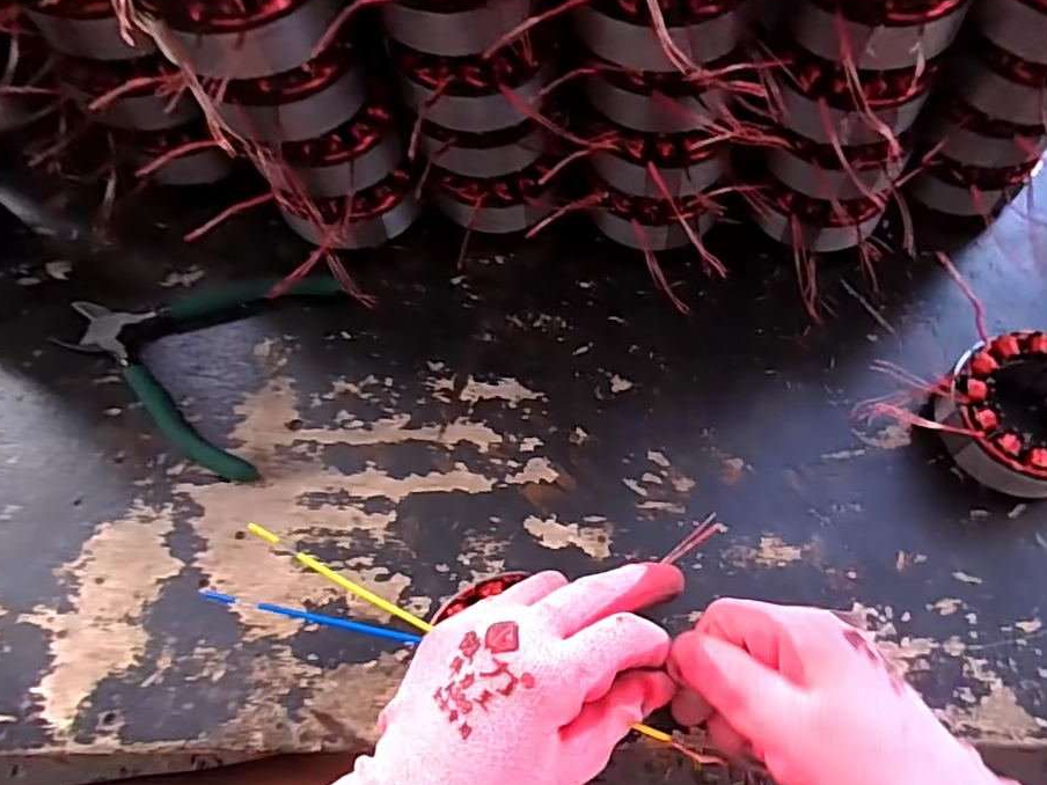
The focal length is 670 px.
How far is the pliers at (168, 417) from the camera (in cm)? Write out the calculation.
Edges: (68, 346), (340, 290)
True size across the view: about 16.0 cm
Size in pixels = sqrt((340 - 68)^2 + (346 - 290)^2) = 278 px
Depth = focal length * true size / size in pixels = 670 * 16.0 / 278 = 38.6 cm
